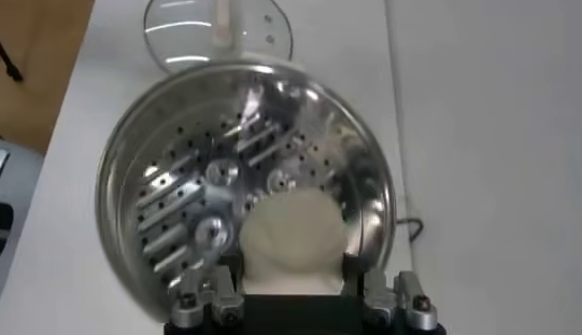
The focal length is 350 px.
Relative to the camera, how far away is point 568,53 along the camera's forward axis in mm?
402

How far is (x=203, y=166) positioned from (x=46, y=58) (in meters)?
1.329

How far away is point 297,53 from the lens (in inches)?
27.89

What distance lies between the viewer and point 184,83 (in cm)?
37.8

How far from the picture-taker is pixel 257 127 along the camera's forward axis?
0.451 metres

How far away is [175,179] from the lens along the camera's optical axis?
0.401 meters

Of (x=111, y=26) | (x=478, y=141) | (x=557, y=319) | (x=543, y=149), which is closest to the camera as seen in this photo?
(x=557, y=319)

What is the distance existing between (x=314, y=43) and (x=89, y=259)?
56.4cm

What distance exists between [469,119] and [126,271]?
49.9 centimetres

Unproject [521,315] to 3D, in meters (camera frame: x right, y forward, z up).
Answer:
(0.262, 0.404, -0.168)

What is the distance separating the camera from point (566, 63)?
40.3 centimetres

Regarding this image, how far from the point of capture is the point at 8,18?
4.478ft

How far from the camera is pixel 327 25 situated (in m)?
0.760

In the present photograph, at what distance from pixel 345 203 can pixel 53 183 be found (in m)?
0.422

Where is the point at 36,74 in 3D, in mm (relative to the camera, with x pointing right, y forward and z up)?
(-977, 1307, 354)

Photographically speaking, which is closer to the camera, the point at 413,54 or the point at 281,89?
the point at 281,89

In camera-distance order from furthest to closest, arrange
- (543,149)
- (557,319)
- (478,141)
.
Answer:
(478,141)
(543,149)
(557,319)

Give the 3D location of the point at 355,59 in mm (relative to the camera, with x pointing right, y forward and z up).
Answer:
(133, 742, 222)

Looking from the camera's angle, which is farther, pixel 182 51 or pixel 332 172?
pixel 182 51

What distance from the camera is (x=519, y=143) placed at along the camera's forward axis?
44.5cm

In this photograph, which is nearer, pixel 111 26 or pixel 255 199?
pixel 255 199

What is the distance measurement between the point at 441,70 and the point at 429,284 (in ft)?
1.172

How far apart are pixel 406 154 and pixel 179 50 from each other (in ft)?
1.519
